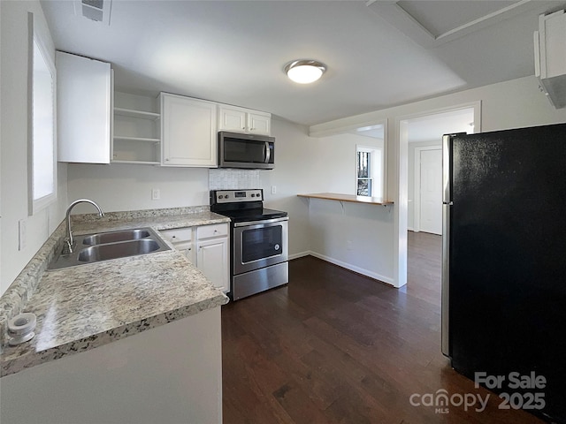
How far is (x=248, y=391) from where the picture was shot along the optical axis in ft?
5.39

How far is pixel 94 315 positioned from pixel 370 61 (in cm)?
231

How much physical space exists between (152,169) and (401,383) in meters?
3.07

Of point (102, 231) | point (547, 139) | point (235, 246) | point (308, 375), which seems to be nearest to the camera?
point (547, 139)

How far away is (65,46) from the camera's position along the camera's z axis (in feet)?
6.00

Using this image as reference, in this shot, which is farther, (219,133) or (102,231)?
(219,133)

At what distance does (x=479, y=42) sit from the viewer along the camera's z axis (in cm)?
170

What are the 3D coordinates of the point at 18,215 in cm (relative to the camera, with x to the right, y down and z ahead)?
(-103, 2, 99)

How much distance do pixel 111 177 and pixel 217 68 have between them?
1.60 meters

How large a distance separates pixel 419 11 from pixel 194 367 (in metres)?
2.09

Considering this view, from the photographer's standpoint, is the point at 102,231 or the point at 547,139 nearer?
the point at 547,139

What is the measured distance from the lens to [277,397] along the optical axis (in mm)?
1595

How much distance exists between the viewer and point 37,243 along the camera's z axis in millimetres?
1300

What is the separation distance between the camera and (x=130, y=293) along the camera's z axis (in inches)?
41.3

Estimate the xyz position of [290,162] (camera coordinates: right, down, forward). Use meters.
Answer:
(0.12, -0.82, 4.20)

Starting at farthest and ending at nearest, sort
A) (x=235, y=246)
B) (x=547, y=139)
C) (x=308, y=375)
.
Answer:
(x=235, y=246)
(x=308, y=375)
(x=547, y=139)

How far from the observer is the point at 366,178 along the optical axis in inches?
233

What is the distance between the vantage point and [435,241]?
550cm

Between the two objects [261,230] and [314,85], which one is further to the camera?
[261,230]

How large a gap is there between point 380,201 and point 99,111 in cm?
306

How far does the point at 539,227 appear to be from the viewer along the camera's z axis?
4.58ft

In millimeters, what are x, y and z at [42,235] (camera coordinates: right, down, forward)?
(-1328, 129, 1407)

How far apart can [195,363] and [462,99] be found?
313cm
